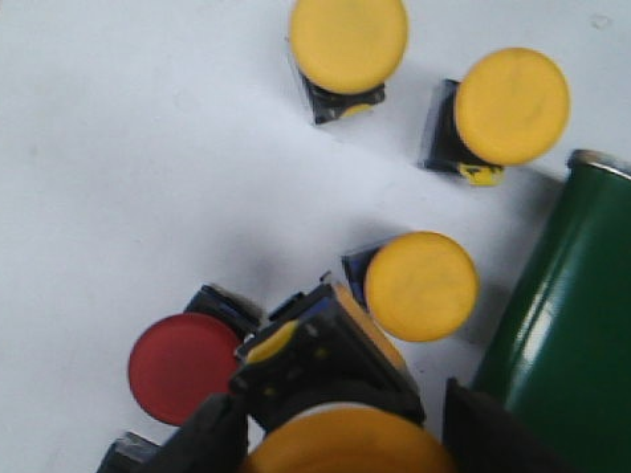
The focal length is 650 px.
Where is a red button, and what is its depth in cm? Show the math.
Location: (180, 358)
Opposite edges: (136, 397), (230, 328)
Size in pixels = sqrt((230 - 136)**2 + (397 - 328)**2) = 117 px
Actual size ~ 3.7 cm
Distance = focal length * actual size / size in pixels = 650 * 3.7 / 117 = 20.6 cm
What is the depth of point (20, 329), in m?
0.281
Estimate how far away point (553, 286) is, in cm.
22.9
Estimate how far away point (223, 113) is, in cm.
28.0
